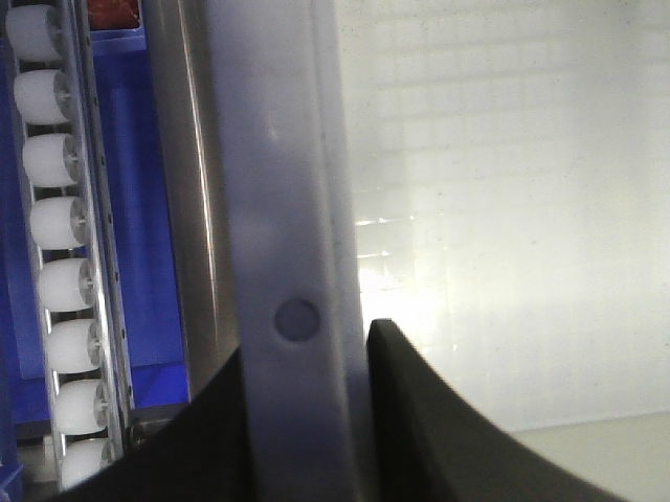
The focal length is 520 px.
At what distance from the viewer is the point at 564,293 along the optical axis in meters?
0.293

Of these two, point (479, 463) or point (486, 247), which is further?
point (486, 247)

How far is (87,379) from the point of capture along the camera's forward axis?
0.305m

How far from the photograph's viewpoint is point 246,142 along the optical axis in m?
0.072

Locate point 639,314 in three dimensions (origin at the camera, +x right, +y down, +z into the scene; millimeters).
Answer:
(178, 48, 295)

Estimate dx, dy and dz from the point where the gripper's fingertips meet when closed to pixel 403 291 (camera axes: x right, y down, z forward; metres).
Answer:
(0.045, 0.004, 0.163)

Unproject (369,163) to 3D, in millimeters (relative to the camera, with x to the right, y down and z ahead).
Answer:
(25, -35, 277)

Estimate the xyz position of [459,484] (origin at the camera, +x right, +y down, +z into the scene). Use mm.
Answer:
(16, 30, 62)

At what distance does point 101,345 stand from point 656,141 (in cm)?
33.5

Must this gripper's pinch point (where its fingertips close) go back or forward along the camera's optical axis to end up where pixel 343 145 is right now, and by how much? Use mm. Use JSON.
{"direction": "forward", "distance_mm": 144}

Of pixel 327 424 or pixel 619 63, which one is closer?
pixel 327 424

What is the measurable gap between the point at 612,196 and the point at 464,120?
94 mm

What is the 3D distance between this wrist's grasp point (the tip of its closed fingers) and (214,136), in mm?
162

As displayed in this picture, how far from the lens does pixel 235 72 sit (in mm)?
71

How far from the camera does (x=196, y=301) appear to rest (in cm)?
26.3

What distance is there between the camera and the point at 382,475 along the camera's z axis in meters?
0.100

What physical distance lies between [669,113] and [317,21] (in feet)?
0.969

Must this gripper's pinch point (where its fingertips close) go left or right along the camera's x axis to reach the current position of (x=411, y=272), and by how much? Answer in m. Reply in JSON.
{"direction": "right", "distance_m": 0.049}

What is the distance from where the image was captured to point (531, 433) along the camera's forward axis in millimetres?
290

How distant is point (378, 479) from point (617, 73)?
282 mm

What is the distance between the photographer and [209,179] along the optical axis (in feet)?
0.847

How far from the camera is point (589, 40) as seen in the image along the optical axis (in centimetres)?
29.0

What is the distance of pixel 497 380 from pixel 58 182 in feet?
0.887

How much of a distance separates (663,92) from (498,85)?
0.092 m

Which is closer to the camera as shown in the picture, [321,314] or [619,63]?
[321,314]
